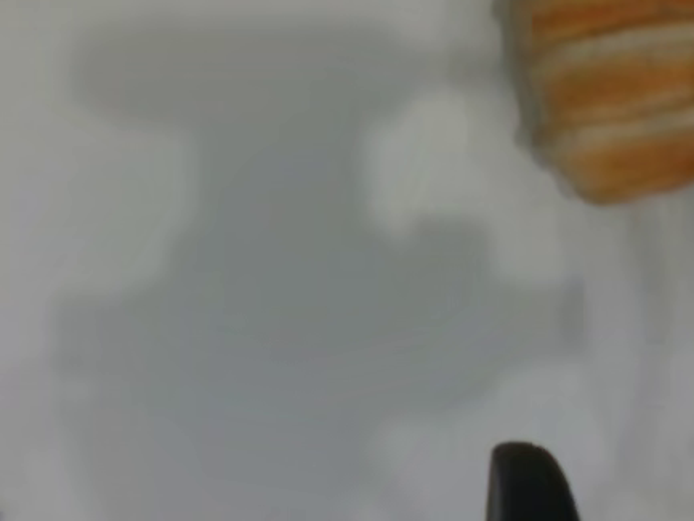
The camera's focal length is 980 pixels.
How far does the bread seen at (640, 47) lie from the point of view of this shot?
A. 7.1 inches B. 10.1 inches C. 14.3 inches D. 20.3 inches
B. 10.1 inches

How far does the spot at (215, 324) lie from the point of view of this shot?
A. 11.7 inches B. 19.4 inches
A. 11.7 inches

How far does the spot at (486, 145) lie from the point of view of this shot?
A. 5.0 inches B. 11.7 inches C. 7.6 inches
B. 11.7 inches

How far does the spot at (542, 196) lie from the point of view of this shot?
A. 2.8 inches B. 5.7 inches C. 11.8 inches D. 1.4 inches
C. 11.8 inches

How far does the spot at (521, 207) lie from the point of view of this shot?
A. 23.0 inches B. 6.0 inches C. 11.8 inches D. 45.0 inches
C. 11.8 inches

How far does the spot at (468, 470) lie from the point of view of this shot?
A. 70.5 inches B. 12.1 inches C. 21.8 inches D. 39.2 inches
B. 12.1 inches

